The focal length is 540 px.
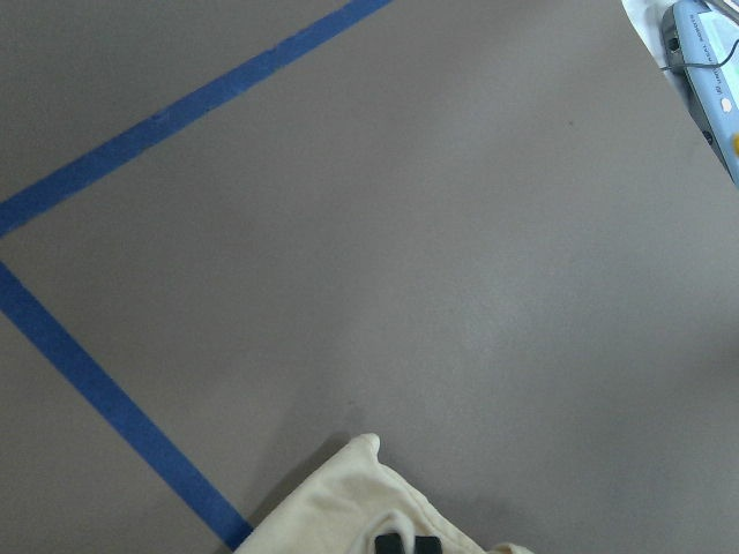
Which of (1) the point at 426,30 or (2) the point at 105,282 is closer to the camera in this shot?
(2) the point at 105,282

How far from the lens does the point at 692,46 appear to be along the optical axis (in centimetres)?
56.8

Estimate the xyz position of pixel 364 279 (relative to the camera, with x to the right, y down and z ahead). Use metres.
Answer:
(-0.003, 0.000, 0.240)

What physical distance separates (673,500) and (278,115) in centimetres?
30.2

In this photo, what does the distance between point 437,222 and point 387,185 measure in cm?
3.1

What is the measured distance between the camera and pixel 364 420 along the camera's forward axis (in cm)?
22.7

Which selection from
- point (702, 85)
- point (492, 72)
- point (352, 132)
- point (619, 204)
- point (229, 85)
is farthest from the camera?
point (702, 85)

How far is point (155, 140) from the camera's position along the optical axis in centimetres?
20.8

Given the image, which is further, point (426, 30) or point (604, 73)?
point (604, 73)

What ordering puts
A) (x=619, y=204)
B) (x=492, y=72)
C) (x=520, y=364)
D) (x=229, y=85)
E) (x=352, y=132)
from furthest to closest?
(x=619, y=204)
(x=492, y=72)
(x=520, y=364)
(x=352, y=132)
(x=229, y=85)

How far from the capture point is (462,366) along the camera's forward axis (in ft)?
0.84

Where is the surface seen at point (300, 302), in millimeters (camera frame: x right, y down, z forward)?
(-29, 10, 224)

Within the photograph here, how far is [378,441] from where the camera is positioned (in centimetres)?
22.6

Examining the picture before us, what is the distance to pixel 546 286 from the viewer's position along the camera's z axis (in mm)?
292

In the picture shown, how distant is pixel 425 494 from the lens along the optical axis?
0.770 feet

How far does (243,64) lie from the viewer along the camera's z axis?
0.23m

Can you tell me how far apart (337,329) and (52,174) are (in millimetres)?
121

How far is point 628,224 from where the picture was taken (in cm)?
33.5

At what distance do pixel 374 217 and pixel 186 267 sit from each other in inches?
3.46

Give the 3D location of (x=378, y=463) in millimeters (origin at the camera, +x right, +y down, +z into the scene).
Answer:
(3, 74, 216)

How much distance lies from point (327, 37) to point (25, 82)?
12.9 centimetres

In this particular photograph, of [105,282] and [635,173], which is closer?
[105,282]

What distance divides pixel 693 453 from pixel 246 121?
316mm
